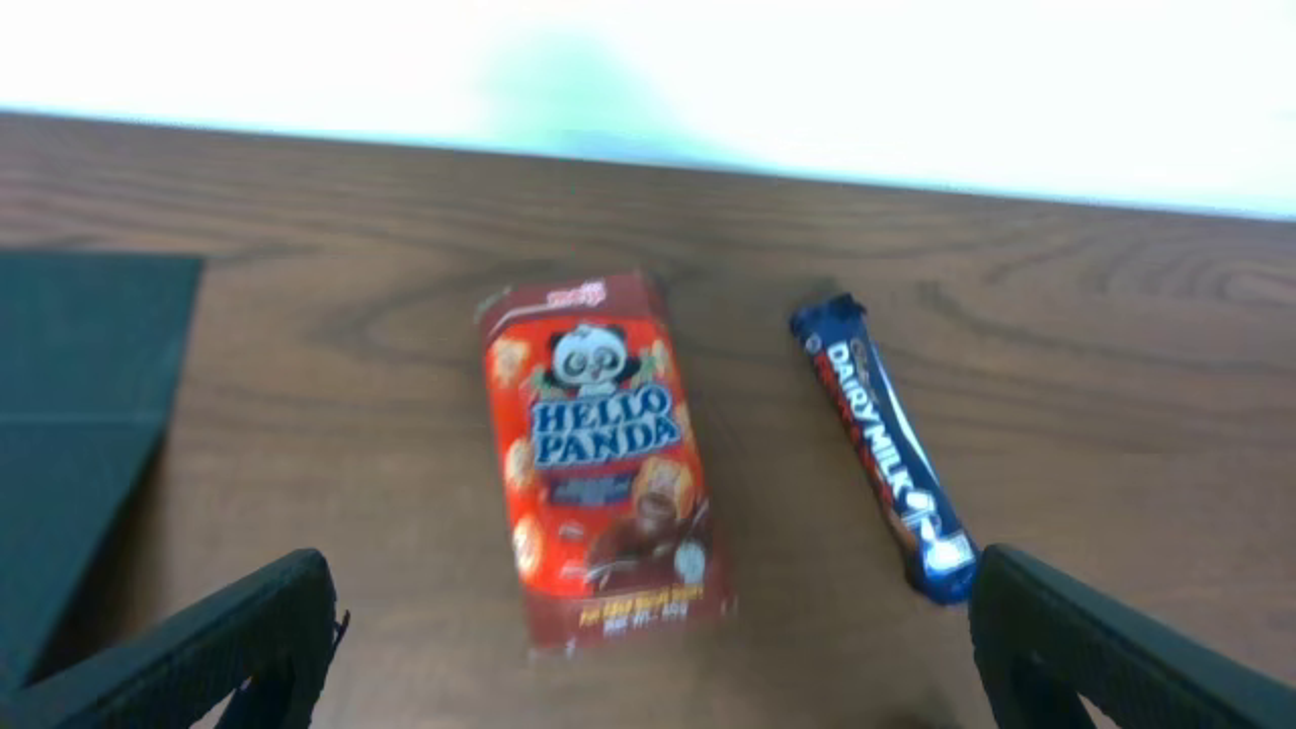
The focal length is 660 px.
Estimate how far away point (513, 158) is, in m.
0.346
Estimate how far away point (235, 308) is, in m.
0.288
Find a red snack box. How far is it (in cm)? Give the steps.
Pixel: (618, 555)
Endpoints: (556, 285), (636, 630)
Apparent size = √((636 - 556)² + (630 - 285)²) = 354 px
Physical size ≈ 13.7 cm
Depth = focal length · physical size / apparent size = 660 · 13.7 / 354 = 25.5 cm
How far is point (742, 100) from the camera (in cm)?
35.9
